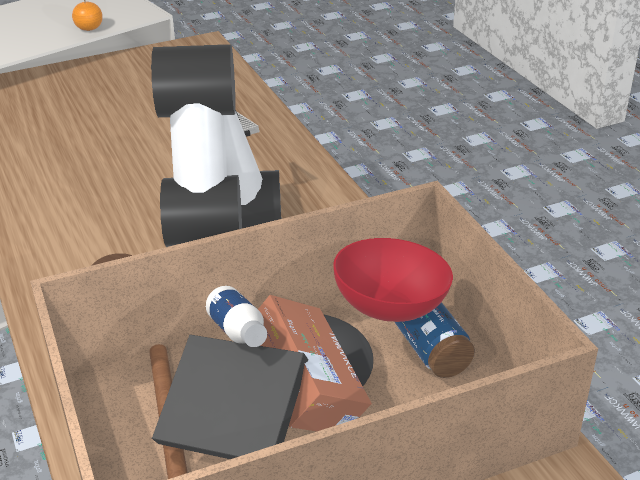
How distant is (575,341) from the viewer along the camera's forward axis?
114.2 cm

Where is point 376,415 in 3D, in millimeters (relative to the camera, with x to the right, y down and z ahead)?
(62, 192, 1039)

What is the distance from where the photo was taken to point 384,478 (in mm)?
1097

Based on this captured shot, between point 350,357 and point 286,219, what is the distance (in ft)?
0.706

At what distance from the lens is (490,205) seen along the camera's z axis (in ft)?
9.001

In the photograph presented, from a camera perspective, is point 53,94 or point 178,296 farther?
point 53,94

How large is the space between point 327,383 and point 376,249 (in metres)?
0.275

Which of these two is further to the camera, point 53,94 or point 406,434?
point 53,94

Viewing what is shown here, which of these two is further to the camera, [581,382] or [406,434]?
[581,382]

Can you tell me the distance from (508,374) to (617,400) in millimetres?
1141

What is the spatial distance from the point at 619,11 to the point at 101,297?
2.110 m

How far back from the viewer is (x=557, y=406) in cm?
115.3

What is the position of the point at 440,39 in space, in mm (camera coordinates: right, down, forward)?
(465, -774, 3661)

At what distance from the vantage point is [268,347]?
1176mm

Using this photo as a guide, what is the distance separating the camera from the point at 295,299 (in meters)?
1.425

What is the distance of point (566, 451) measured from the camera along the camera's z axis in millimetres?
1213

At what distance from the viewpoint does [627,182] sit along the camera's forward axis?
283.1 cm
